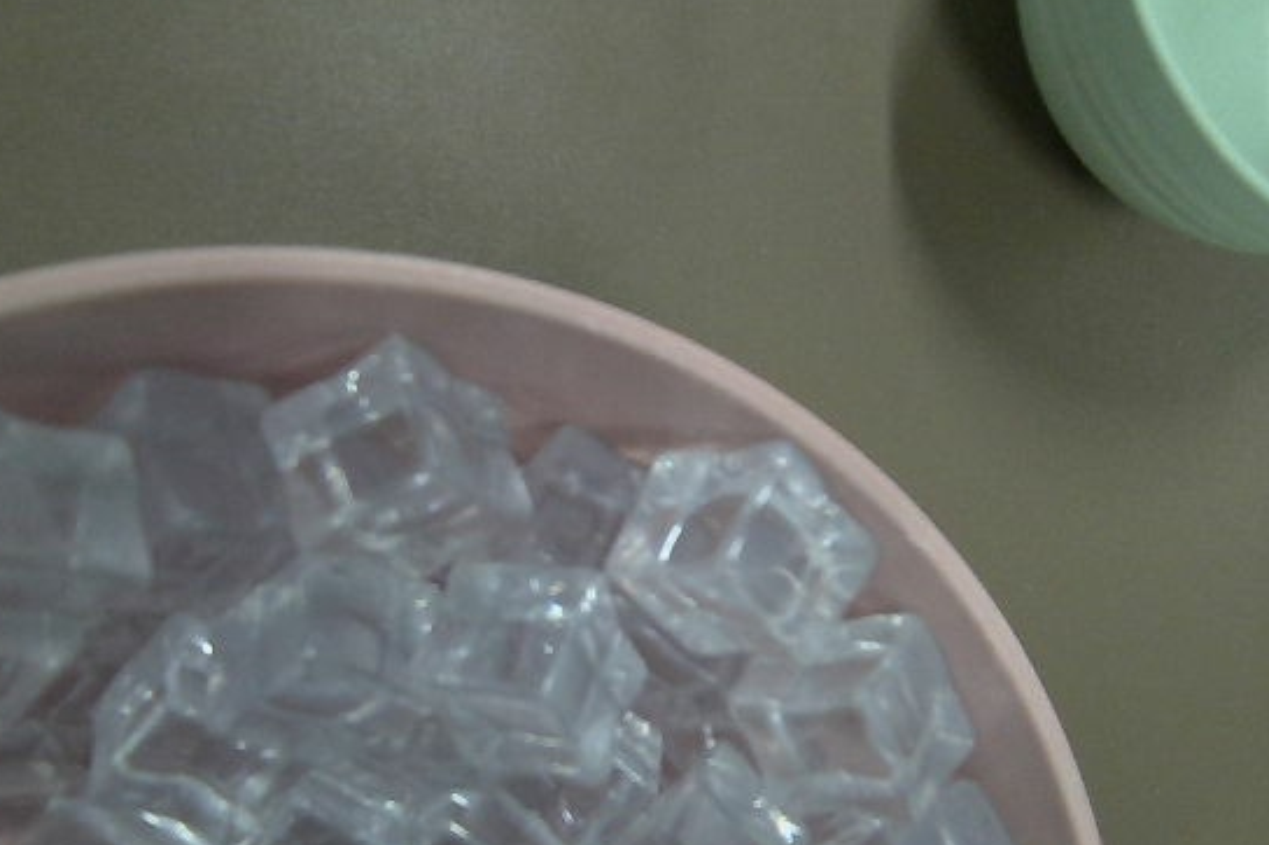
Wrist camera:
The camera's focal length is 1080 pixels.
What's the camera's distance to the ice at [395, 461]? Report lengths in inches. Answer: 5.2
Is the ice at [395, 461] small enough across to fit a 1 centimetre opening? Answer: Nope
